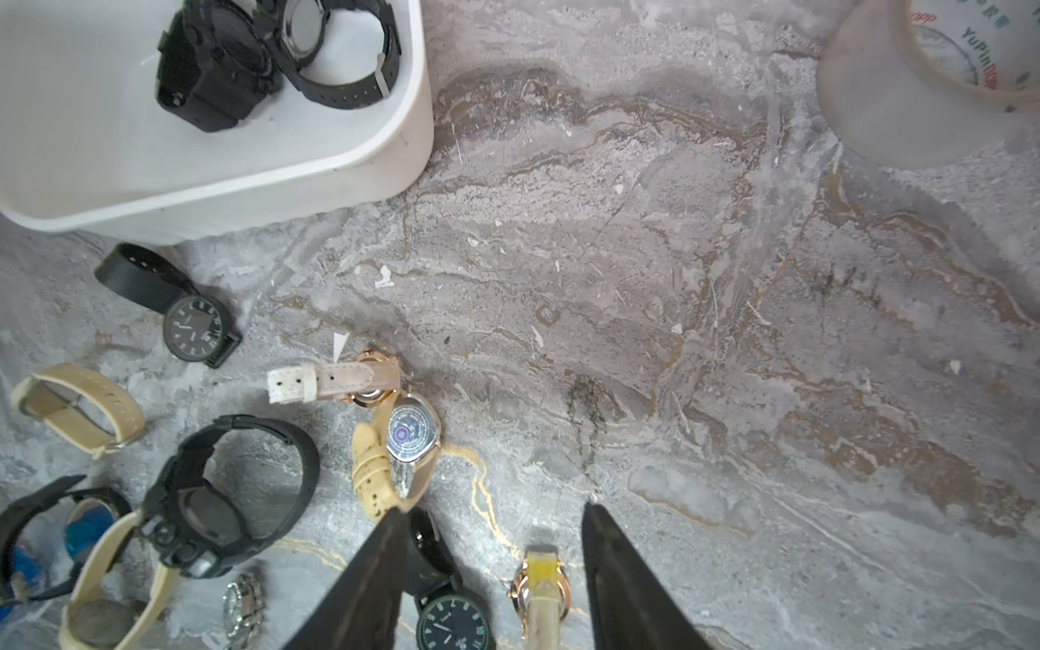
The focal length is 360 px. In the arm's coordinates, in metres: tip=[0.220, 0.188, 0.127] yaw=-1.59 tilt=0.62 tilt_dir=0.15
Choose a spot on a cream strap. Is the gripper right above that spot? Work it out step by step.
Cream strap: at (540, 591)
Spot straight below the gripper: (525, 444)
Gap right in the image ≈ 0.008 m
Gap up in the image ≈ -0.072 m
Image right, in the arm's axes = (cos(yaw), sin(yaw)) = (cos(-1.59), sin(-1.59)) = (-0.019, -1.000)
Image up, in the arm's axes = (-sin(yaw), cos(yaw)) = (1.000, -0.019)
Move = gap right × image right + gap up × image up = 0.008 × (-0.019, -1.000) + (-0.072) × (1.000, -0.019) = (-0.072, -0.007) m
Target = tip + move = (0.220, 0.188) + (-0.072, -0.007) = (0.148, 0.181) m
Distance to move = √((-0.072)² + (-0.007)²) = 0.072 m
Lined up (within 0.02 m)? 0.072 ≥ 0.02, so no
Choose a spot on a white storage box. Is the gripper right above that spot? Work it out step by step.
White storage box: at (226, 191)
Spot straight below the gripper: (525, 444)
Gap right in the image ≈ -0.145 m
Gap up in the image ≈ 0.120 m
Image right, in the arm's axes = (cos(yaw), sin(yaw)) = (cos(-1.59), sin(-1.59)) = (-0.019, -1.000)
Image up, in the arm's axes = (-sin(yaw), cos(yaw)) = (1.000, -0.019)
Move = gap right × image right + gap up × image up = -0.145 × (-0.019, -1.000) + 0.120 × (1.000, -0.019) = (0.123, 0.143) m
Target = tip + move = (0.220, 0.188) + (0.123, 0.143) = (0.343, 0.331) m
Distance to move = √(0.123² + 0.143²) = 0.189 m
Lined up (within 0.02 m)? 0.189 ≥ 0.02, so no
